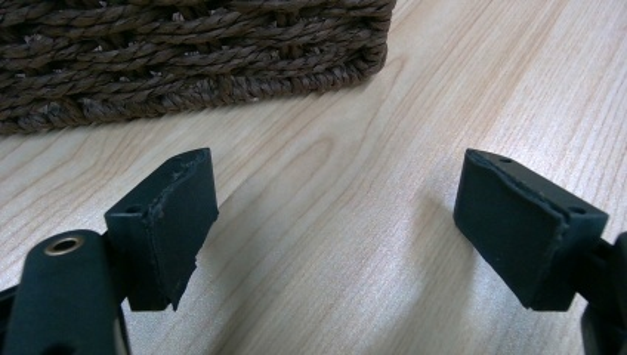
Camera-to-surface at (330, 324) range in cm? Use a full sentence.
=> The range from the camera to the surface at (330, 324) is 8.9 cm.
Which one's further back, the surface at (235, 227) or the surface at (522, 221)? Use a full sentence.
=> Of the surface at (235, 227) and the surface at (522, 221), the one with the larger depth is the surface at (235, 227).
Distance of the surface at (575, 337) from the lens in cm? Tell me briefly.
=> The depth of the surface at (575, 337) is 8.6 cm.
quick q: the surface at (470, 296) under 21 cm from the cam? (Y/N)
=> Y
